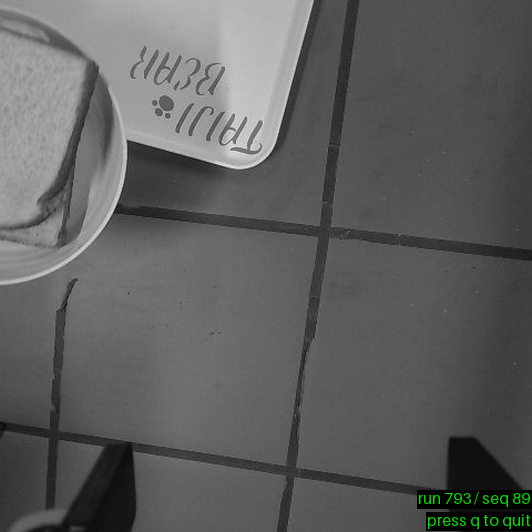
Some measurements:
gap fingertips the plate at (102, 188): 27.1 centimetres
